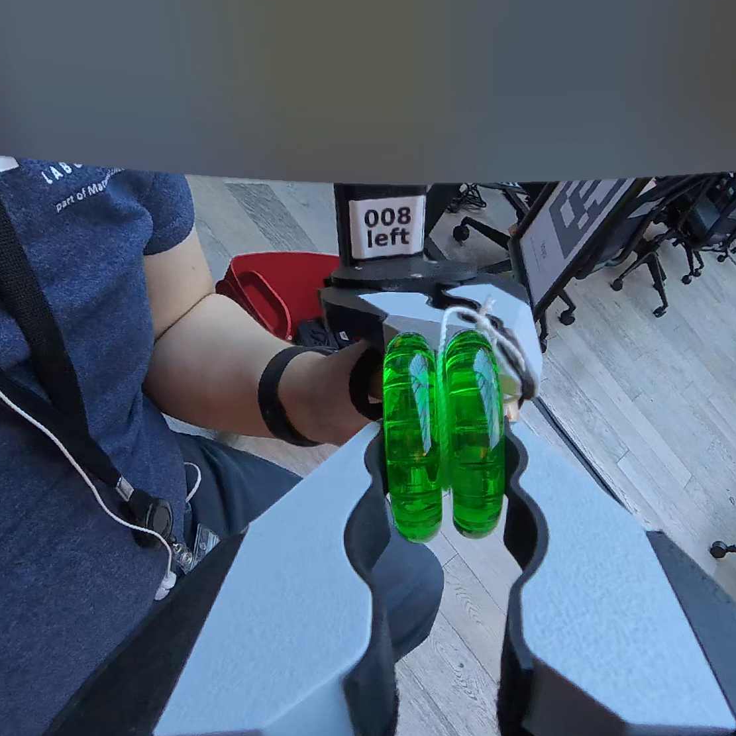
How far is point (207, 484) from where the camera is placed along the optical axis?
50.0 centimetres

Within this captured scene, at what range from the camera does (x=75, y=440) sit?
0.287 meters

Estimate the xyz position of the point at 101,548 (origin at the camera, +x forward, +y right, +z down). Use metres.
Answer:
(0.317, -0.147, 0.106)

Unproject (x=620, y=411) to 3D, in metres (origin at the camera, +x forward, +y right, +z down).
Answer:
(2.274, 1.161, 0.201)

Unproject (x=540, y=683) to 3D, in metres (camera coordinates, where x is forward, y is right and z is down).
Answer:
(0.061, 0.023, 0.041)

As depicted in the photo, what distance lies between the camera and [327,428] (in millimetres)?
307

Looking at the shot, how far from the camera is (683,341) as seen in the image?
3216 millimetres

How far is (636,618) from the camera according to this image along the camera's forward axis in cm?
6.6

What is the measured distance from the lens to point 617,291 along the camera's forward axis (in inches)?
122.82

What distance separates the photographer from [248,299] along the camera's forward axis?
1.238 metres

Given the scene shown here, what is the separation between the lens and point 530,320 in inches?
7.84

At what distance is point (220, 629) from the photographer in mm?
75
